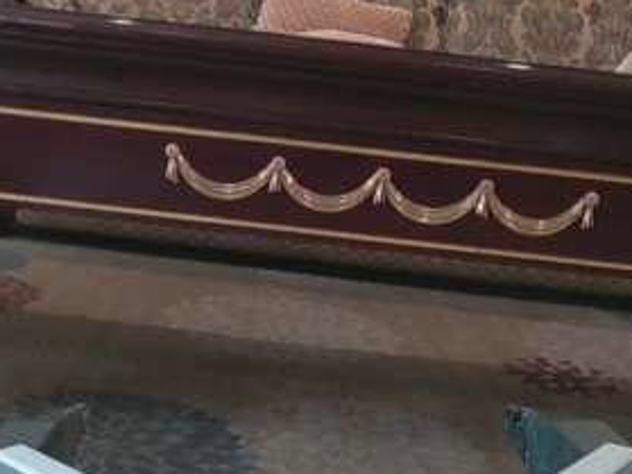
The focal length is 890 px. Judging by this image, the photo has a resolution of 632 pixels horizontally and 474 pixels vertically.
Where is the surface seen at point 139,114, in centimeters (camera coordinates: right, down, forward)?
(-18.7, -12.9, 92.4)

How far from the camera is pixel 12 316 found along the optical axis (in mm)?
1572

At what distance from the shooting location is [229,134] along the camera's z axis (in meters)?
0.932

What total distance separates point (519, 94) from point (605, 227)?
177mm

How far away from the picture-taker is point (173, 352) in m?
1.488

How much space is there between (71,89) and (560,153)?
0.517 metres

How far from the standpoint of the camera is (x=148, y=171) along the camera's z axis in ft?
3.080

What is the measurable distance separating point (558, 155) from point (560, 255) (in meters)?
0.108

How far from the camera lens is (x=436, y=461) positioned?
1193 mm

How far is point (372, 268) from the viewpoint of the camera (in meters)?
2.191

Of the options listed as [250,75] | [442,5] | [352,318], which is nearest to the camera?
[250,75]

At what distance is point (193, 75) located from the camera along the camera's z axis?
911 mm

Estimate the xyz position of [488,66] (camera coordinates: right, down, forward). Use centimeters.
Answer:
(17.0, -17.0, 89.2)

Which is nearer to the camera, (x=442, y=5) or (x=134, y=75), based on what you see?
(x=134, y=75)

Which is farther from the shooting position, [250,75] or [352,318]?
[352,318]

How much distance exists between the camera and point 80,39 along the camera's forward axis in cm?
88.6

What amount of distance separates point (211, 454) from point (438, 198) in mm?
443

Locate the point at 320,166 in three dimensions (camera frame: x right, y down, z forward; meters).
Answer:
(0.003, -0.075, 0.942)

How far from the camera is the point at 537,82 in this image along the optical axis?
0.903 meters

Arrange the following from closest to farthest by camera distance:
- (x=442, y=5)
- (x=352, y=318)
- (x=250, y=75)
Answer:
(x=250, y=75)
(x=352, y=318)
(x=442, y=5)

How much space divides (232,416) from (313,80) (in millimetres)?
545

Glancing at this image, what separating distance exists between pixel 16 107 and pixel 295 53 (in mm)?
302
